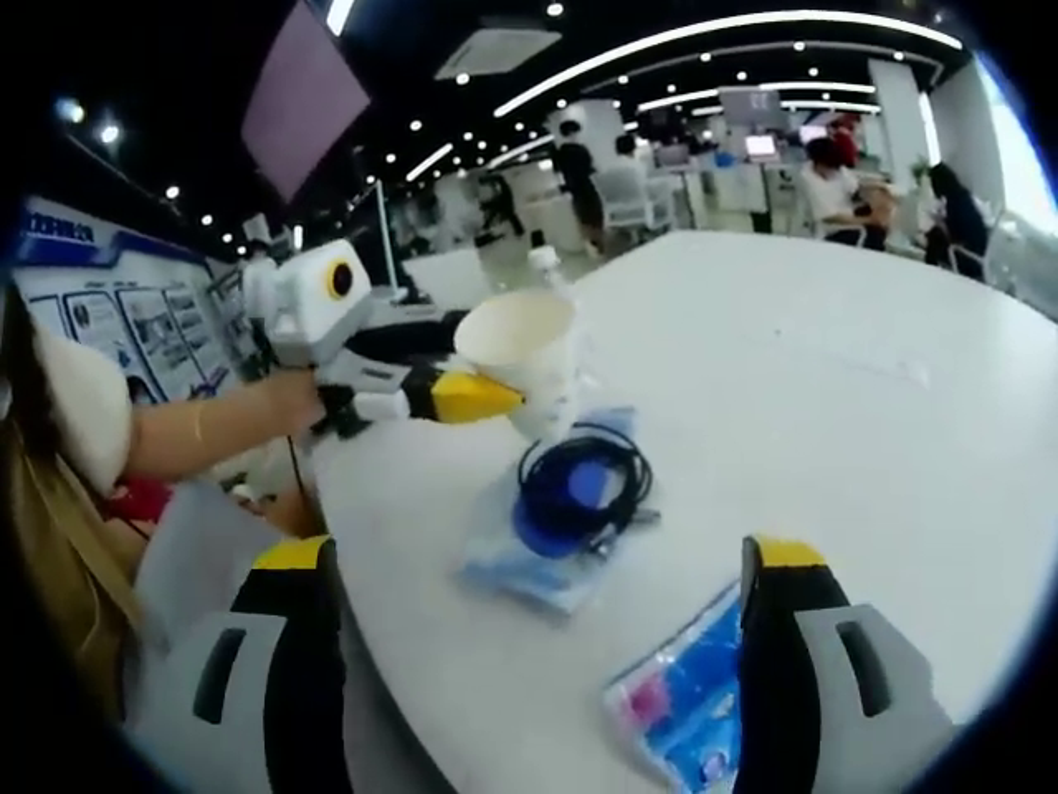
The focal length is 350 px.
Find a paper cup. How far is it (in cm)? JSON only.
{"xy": [519, 338], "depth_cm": 19.6}
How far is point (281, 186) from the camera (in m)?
0.657
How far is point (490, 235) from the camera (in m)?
4.771
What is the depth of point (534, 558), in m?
0.254
